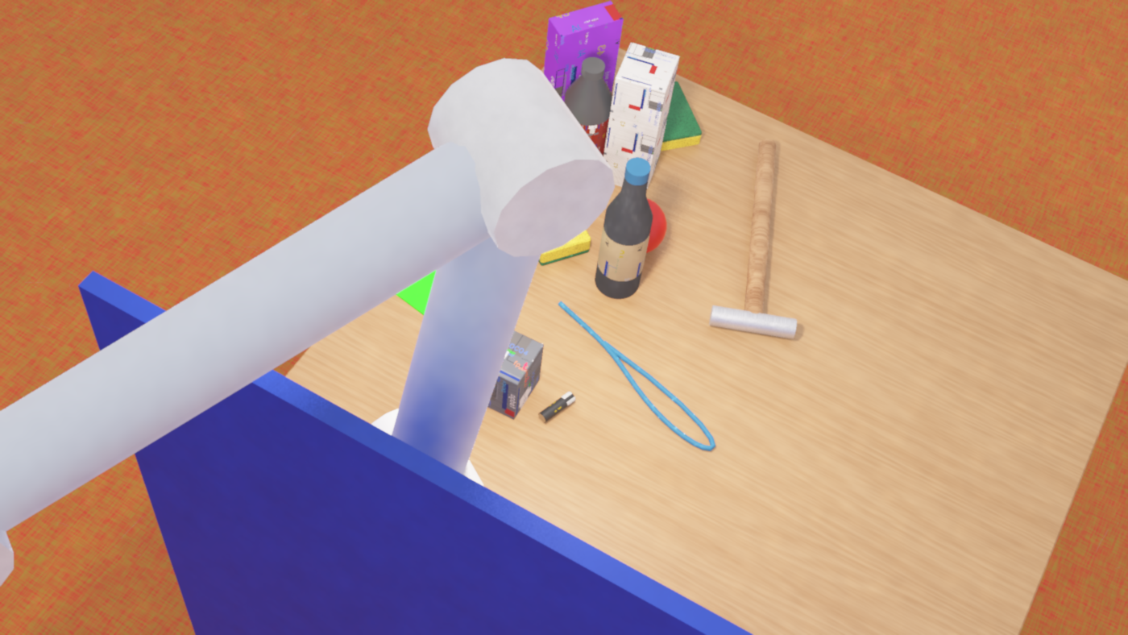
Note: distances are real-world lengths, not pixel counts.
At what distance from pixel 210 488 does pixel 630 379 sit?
1.841 feet

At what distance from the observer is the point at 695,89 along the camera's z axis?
211.2 cm

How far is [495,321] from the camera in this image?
1.264 meters

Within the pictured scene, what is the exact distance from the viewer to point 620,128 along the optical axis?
1.901 m

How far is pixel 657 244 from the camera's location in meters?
1.896

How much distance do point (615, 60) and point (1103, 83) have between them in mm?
1658

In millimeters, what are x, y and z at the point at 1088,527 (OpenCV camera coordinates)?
(932, 373, 2537)

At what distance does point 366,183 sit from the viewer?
285.6 cm

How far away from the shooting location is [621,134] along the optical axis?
1.910 m

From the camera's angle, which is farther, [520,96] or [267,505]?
[267,505]

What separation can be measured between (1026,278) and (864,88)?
124.9cm

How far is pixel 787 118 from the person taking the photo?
10.010ft

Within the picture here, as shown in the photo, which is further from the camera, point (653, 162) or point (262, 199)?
point (262, 199)

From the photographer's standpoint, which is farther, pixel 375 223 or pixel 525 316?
pixel 525 316

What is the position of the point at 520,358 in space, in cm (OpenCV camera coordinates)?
(-5.3, 4.9, 171.7)

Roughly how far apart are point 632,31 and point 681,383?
153.0 cm

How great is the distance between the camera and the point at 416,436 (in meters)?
1.403
